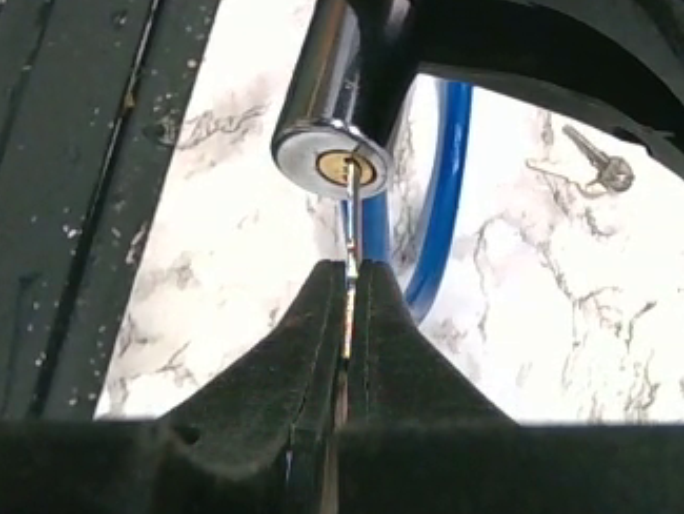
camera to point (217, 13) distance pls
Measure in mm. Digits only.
376
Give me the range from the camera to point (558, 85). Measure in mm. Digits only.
151
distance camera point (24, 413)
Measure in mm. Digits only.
347
